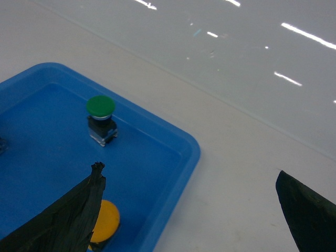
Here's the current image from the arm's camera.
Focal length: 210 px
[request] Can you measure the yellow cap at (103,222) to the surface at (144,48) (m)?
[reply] 0.409 m
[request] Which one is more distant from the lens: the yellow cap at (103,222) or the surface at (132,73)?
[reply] The surface at (132,73)
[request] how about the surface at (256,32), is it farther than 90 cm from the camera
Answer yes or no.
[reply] No
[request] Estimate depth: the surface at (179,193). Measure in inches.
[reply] 10.9 in
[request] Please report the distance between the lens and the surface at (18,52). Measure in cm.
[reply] 41.8 cm
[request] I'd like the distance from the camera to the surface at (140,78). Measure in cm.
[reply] 44.9 cm
